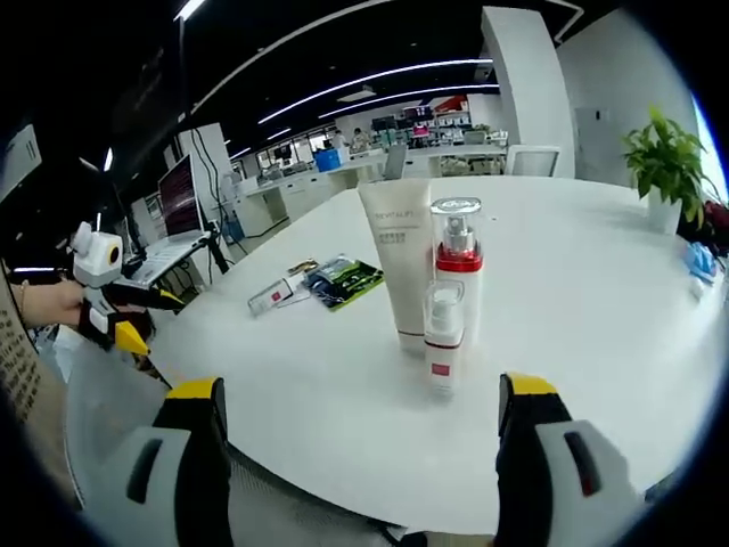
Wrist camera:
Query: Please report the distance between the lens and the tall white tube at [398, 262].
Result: Maybe 21 cm.
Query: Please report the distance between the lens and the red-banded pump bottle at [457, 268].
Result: Maybe 17 cm.
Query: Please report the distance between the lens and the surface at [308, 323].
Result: Maybe 35 cm.
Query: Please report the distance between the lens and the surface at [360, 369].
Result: Maybe 26 cm.
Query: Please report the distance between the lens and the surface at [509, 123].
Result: Maybe 189 cm.
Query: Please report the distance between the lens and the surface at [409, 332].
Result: Maybe 24 cm.
